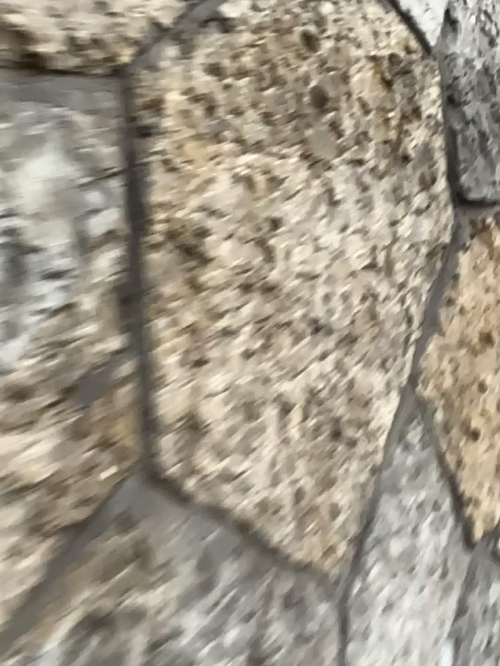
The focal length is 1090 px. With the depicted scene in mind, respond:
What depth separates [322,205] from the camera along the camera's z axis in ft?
3.54

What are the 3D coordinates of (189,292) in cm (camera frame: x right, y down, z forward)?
(-5, -3, 93)

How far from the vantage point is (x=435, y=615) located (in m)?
1.34

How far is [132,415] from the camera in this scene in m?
0.89

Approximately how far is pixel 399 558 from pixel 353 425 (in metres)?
0.20

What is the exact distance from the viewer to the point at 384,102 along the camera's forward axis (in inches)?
45.8

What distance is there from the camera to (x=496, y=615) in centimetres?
148

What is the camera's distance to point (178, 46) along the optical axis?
0.90 m

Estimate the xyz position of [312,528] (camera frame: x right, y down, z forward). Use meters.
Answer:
(0.06, 0.19, 1.11)

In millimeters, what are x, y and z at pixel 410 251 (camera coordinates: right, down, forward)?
(181, -92, 1225)

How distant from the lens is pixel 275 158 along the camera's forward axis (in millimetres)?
1012

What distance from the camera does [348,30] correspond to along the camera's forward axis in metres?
1.09

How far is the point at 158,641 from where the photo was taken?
94cm

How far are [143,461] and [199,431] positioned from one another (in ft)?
0.23
